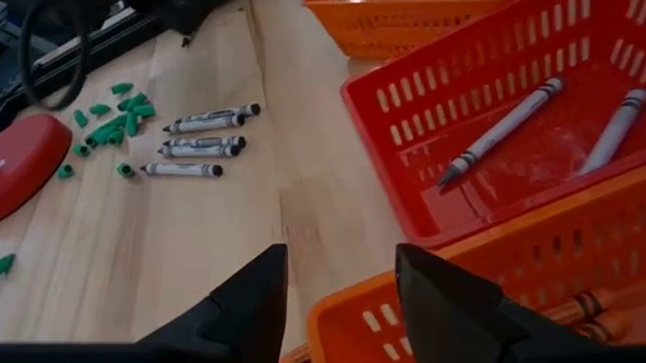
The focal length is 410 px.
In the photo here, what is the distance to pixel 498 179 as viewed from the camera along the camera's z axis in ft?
0.684

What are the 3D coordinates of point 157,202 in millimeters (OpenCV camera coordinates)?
(-131, 17, 316)

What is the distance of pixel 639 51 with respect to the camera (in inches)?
7.84

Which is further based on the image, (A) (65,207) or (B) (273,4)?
(B) (273,4)

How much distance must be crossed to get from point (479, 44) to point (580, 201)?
12.0 cm

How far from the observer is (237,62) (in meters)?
0.408

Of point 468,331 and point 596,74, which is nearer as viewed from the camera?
point 468,331

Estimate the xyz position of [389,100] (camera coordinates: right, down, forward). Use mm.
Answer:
(37, -45, 225)

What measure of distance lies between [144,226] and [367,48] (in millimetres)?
217

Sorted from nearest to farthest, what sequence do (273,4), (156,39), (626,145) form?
1. (626,145)
2. (273,4)
3. (156,39)

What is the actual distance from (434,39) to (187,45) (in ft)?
1.204

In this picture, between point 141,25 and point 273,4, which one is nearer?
point 273,4

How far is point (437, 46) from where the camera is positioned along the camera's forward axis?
0.695 ft

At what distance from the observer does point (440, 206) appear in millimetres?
212

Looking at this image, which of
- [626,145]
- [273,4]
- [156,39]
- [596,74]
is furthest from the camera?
[156,39]

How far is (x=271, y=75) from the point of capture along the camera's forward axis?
0.368 meters

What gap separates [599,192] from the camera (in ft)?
0.396

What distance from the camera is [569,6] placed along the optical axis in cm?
20.7

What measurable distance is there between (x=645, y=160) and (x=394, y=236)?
0.384ft

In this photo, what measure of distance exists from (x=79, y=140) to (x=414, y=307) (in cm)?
46.4

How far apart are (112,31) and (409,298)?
0.641 m

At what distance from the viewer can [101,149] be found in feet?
1.344

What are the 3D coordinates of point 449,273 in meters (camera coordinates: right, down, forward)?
(0.027, 0.020, 0.086)
